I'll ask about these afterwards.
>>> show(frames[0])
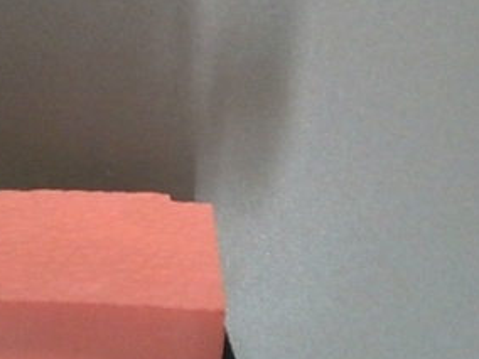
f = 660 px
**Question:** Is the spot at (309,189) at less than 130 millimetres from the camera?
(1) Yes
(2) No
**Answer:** (2)

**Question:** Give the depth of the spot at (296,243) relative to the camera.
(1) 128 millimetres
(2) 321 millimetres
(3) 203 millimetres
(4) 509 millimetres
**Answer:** (3)

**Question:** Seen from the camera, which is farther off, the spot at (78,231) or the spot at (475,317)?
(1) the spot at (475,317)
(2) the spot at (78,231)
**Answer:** (1)

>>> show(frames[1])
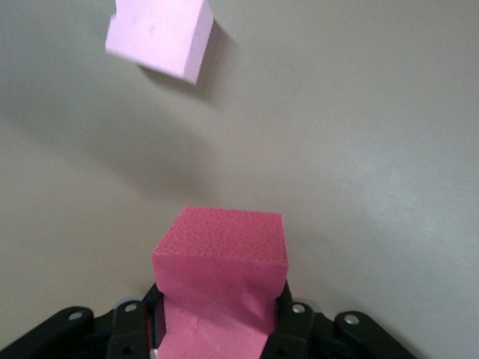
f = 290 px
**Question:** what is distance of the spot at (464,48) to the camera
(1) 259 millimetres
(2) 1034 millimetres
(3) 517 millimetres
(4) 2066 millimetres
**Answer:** (1)

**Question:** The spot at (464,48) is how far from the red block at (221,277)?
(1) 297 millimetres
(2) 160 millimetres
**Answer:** (1)

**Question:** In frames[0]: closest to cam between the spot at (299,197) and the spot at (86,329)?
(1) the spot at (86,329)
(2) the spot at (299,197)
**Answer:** (1)

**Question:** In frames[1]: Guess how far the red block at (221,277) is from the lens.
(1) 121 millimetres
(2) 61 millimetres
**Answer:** (1)

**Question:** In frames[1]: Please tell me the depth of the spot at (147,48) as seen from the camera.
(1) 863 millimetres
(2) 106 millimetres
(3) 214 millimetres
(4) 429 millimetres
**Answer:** (3)

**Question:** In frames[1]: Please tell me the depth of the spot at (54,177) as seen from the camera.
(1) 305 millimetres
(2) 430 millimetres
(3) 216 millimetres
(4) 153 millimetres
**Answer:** (1)

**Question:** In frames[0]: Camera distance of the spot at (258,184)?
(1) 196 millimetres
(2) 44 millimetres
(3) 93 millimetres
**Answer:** (1)

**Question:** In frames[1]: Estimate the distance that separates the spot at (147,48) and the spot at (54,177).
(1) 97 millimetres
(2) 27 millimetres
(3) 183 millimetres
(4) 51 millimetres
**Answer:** (3)

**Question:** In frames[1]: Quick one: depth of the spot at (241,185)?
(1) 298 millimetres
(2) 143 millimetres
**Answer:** (1)

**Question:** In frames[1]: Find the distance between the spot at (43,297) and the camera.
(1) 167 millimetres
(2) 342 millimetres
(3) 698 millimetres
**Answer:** (2)

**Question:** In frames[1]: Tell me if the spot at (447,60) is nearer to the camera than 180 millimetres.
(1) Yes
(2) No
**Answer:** (2)

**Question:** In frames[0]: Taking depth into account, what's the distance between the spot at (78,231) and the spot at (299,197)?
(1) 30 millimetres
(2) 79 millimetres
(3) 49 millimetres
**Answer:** (2)

